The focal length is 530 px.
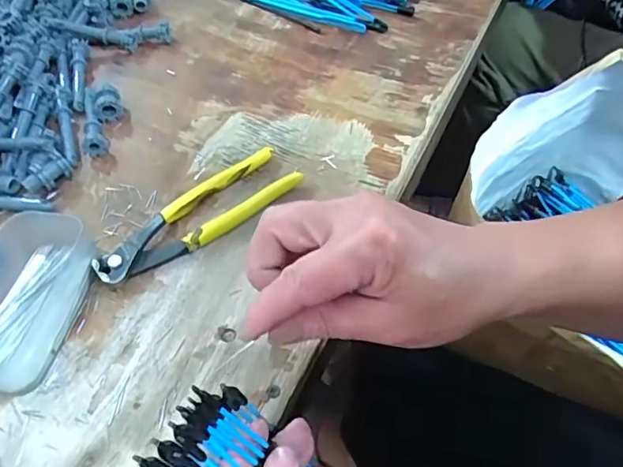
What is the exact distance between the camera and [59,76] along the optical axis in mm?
526

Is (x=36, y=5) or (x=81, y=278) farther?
(x=36, y=5)

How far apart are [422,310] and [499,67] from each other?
577 mm

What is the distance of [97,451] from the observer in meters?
0.31

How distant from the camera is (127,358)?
34.5 cm

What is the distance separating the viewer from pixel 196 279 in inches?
14.87

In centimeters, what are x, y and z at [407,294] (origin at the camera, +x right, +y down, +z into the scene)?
(3.8, 2.5, 21.3)

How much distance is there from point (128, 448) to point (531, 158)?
0.58 m

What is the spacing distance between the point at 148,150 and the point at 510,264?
1.120 ft

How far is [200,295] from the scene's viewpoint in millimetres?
370

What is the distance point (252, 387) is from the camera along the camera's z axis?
1.068 ft

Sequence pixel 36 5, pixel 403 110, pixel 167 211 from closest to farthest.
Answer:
1. pixel 167 211
2. pixel 403 110
3. pixel 36 5

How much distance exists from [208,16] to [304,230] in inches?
17.84

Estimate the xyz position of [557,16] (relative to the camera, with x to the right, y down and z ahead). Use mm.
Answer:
(322, -284, 693)

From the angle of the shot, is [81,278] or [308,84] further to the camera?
[308,84]

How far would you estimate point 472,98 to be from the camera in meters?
0.74

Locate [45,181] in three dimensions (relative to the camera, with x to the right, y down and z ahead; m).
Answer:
(-0.215, -0.042, 0.428)

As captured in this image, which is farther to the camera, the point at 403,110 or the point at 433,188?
the point at 433,188

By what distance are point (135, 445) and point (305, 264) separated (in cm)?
17.8

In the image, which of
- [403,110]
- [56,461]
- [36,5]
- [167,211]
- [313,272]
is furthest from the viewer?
[36,5]

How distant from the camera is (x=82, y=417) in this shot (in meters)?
0.32

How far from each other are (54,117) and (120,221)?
15.2 centimetres

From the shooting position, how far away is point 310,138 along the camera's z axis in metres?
0.46
